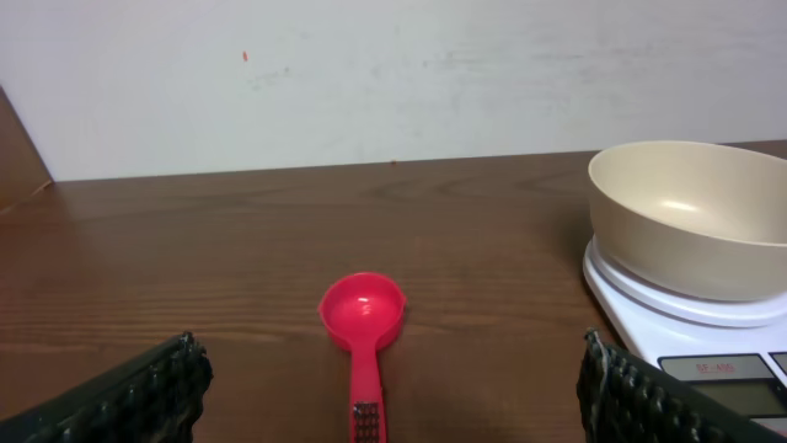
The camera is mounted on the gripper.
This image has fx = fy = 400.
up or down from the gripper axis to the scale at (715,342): down
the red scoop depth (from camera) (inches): 13.1
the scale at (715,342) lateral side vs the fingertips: right
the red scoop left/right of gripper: left
